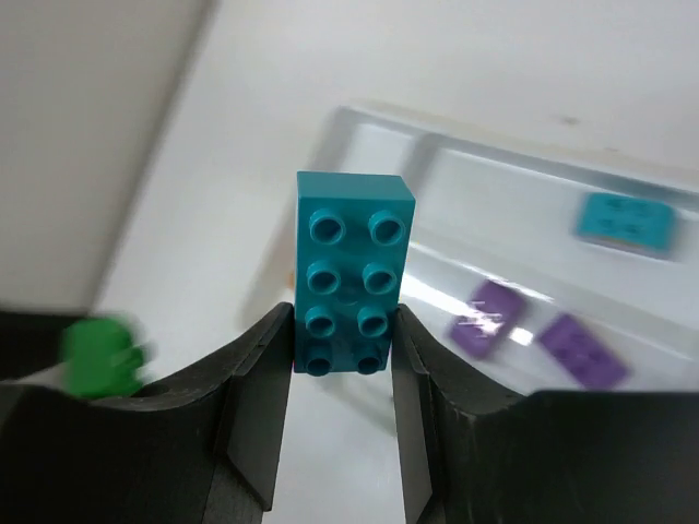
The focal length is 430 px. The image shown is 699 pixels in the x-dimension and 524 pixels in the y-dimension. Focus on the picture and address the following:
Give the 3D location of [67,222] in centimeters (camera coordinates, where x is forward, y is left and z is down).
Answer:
(63.0, 43.4, -5.5)

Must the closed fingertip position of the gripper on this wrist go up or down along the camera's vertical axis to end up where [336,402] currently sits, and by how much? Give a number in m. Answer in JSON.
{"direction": "down", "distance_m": 0.123}

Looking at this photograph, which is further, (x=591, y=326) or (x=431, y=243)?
(x=431, y=243)

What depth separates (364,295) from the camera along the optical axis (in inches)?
5.17

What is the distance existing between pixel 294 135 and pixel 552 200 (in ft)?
0.99

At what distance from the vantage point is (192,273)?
0.56 metres

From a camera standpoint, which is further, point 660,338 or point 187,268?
point 187,268

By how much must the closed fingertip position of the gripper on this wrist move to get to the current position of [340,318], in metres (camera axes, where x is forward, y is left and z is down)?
(-0.014, 0.000, 0.000)

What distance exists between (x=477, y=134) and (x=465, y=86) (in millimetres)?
54

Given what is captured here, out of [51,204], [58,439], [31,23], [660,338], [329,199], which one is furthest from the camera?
[51,204]

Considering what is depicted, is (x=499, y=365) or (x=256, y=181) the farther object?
(x=256, y=181)

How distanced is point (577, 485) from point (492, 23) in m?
0.47

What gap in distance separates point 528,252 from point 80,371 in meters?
0.32

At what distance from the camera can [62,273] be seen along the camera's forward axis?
0.65 m

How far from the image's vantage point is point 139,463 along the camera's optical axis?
0.05 meters

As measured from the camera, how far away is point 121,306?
2.043 ft

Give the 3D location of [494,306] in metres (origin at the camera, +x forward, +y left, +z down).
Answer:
(0.331, -0.104, 0.037)

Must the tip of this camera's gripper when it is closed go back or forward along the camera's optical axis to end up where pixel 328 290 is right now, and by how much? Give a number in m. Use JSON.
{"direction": "back", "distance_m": 0.024}

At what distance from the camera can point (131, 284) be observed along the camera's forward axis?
62.0 cm

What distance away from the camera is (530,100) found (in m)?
0.39

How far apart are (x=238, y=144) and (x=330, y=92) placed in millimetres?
145

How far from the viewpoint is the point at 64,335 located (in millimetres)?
182

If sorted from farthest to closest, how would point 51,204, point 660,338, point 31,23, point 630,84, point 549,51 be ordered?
point 51,204
point 31,23
point 549,51
point 630,84
point 660,338

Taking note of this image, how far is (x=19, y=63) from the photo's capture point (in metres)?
0.53

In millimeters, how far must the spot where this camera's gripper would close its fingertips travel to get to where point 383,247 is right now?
37

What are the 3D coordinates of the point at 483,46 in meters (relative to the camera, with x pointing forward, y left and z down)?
(0.416, -0.121, -0.208)

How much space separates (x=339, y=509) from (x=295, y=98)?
455mm
